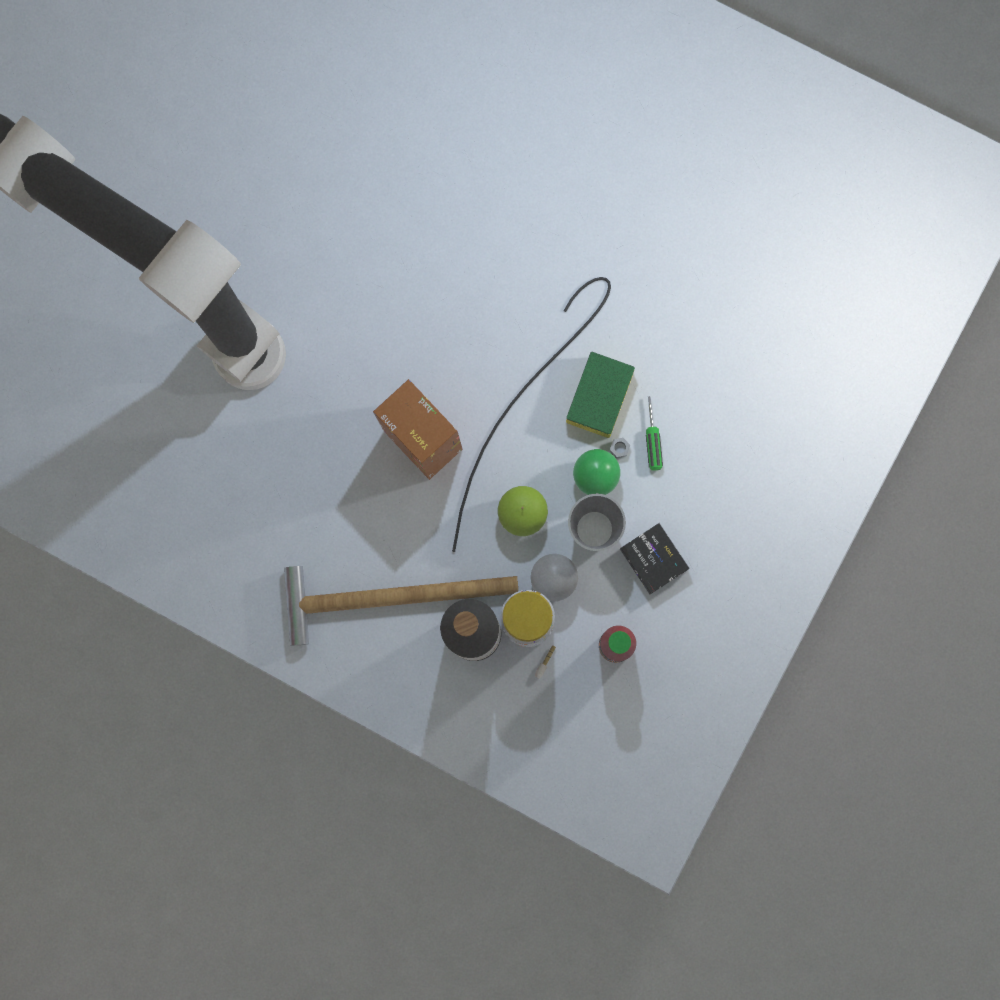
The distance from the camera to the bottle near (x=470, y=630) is 6.8 ft.
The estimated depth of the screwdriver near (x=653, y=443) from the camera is 7.8 ft.
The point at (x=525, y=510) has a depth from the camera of 7.6 ft.
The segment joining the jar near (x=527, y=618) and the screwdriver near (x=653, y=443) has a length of 1.1 ft.
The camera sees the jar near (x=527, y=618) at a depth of 7.4 ft.
